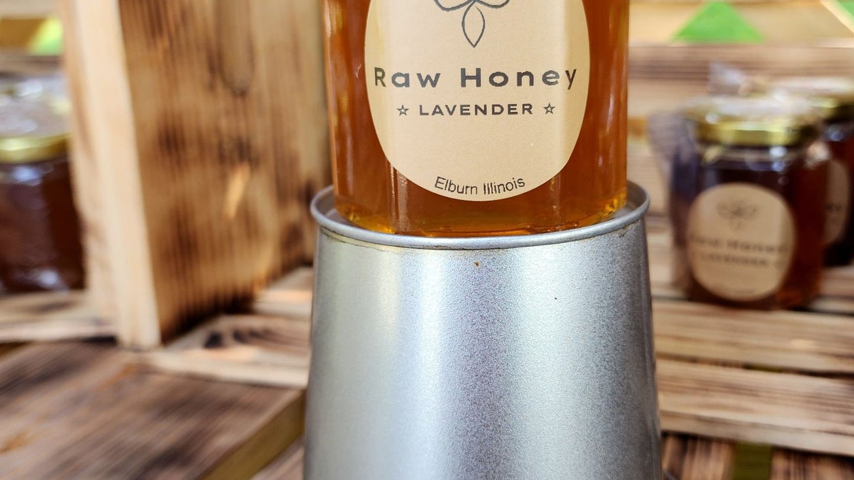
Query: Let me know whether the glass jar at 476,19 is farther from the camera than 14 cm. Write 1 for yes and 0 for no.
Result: 1
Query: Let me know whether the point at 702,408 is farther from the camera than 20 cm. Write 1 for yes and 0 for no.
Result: 1
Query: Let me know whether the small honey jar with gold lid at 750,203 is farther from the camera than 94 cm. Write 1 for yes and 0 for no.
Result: 0
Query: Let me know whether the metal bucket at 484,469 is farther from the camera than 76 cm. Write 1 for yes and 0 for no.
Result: 0
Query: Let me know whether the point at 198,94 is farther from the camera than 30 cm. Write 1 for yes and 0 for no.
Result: 1
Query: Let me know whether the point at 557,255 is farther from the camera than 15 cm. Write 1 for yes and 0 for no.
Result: 1
